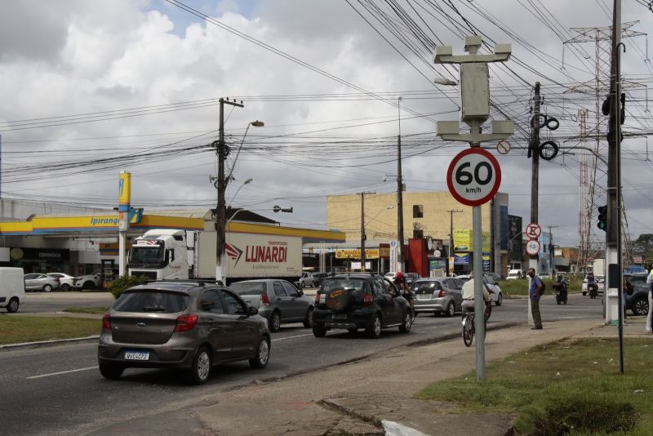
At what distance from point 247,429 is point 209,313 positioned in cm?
455

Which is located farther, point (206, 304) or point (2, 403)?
point (206, 304)

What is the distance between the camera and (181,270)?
4366 cm

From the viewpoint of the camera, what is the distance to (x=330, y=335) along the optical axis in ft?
69.7

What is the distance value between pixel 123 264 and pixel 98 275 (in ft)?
30.3

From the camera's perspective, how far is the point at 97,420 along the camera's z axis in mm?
9078

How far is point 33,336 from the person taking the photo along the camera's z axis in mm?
19484

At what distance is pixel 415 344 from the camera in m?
19.0

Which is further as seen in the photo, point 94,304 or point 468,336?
point 94,304

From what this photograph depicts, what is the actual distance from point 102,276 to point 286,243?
1787cm

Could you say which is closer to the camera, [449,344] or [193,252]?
[449,344]

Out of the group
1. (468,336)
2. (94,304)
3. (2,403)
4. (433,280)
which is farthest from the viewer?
(94,304)

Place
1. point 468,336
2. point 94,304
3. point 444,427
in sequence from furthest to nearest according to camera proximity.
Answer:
point 94,304
point 468,336
point 444,427

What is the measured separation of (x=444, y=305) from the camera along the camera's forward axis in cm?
3066

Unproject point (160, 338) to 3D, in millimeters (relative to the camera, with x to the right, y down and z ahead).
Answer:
(-2463, 1785, 11719)

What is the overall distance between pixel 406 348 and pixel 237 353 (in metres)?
6.00

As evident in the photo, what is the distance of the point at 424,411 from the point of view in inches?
327

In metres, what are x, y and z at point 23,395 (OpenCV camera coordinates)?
(-4.12, 2.41, 10.73)

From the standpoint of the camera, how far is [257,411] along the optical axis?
356 inches

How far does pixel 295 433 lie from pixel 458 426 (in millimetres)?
1582

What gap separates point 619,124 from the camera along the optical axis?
10.9 meters

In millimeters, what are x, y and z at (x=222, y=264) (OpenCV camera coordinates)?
(-4843, 2146, 36781)

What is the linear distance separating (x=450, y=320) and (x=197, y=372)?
1761 centimetres
